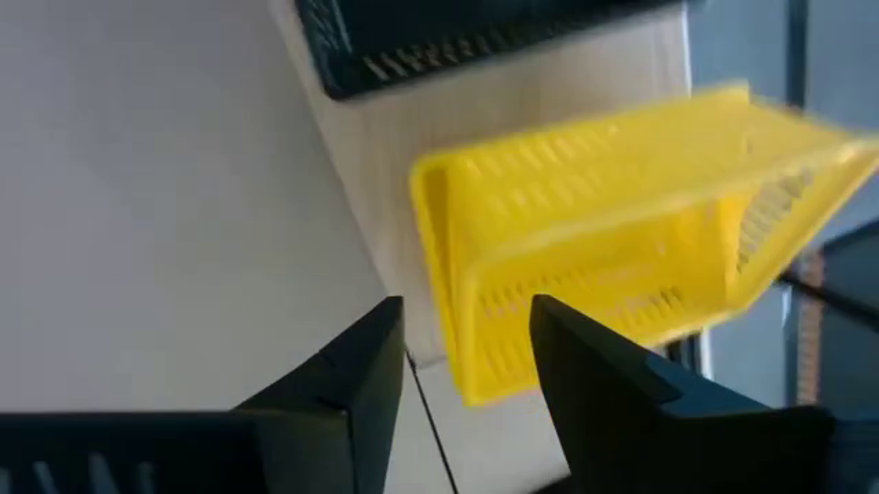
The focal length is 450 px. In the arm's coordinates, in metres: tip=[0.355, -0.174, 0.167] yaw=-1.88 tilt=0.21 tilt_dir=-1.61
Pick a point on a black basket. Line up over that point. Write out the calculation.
Black basket: pixel (374, 54)
Where the gripper would land: (408, 209)
Gap right in the image ≈ -0.018 m
Gap up in the image ≈ 0.069 m
Image right, in the arm's axes = (cos(yaw), sin(yaw)) = (cos(-1.88), sin(-1.88)) = (-0.304, -0.953)
Image up, in the arm's axes = (-sin(yaw), cos(yaw)) = (0.953, -0.304)
Move = gap right * image right + gap up * image up = -0.018 * (-0.304, -0.953) + 0.069 * (0.953, -0.304) = (0.071, -0.004) m
New position = tip + move = (0.355, -0.174) + (0.071, -0.004) = (0.426, -0.178) m
Distance to move = sqrt(0.071^2 + (-0.004)^2) = 0.071 m
Lined up before the move (within 0.02 m)? 0.071 >= 0.02, so no
